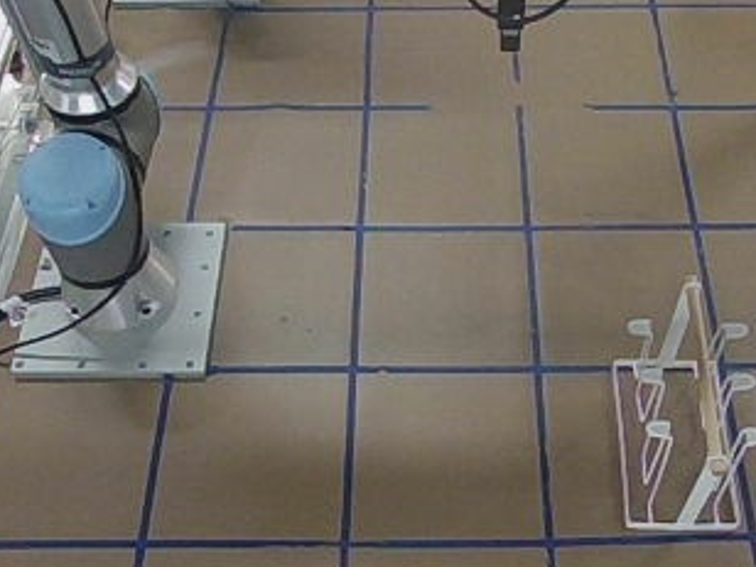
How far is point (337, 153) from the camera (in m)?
1.370
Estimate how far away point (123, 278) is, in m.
1.124
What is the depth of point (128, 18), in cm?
151.8
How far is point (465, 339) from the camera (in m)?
1.202
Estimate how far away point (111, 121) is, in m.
1.079
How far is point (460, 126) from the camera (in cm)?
139.7
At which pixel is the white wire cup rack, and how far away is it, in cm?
(681, 455), 111.5 cm
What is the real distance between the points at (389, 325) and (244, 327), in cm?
19.5
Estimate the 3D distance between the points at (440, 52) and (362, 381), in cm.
64.1
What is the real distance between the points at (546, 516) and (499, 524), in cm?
5.6
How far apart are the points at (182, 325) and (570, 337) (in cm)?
51.5
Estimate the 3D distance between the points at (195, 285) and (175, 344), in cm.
9.5
